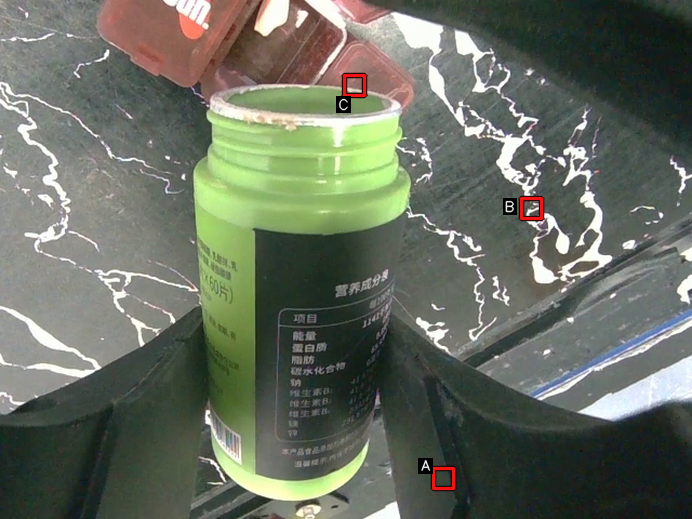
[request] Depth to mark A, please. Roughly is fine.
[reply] 79 mm
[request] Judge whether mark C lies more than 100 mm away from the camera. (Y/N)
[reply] Y
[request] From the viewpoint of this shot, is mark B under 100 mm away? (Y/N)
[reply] N
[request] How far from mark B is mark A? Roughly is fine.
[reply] 171 mm
